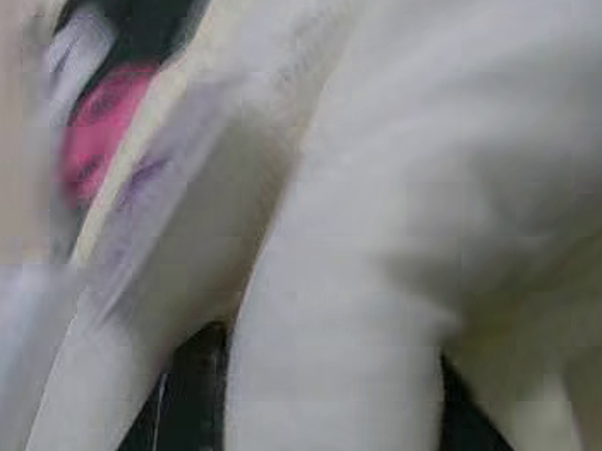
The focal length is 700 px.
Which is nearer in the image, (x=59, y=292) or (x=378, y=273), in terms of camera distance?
(x=378, y=273)

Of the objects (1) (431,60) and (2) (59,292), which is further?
(2) (59,292)

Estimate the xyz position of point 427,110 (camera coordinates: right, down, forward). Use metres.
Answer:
(0.014, -0.013, 0.079)

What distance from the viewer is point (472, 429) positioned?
0.072 meters

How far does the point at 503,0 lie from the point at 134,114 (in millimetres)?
116

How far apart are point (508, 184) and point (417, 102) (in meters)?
0.014

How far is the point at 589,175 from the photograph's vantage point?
0.255 feet

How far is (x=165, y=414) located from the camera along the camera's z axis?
75 millimetres

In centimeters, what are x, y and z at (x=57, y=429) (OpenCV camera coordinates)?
(-3.7, 3.1, 9.9)

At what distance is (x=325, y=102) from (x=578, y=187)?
0.035 metres

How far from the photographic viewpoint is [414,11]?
0.092 metres

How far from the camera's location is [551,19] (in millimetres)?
79

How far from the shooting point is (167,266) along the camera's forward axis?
0.092 m

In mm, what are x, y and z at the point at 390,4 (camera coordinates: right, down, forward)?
(12, -30, 97)

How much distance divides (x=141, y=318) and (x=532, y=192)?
5.3 centimetres

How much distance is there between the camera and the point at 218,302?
0.095 meters

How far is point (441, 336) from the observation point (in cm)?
7.4

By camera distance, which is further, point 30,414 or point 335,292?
point 30,414

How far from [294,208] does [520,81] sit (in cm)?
2.8

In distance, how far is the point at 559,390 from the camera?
9.0 centimetres

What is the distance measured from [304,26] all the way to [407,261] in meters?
0.056
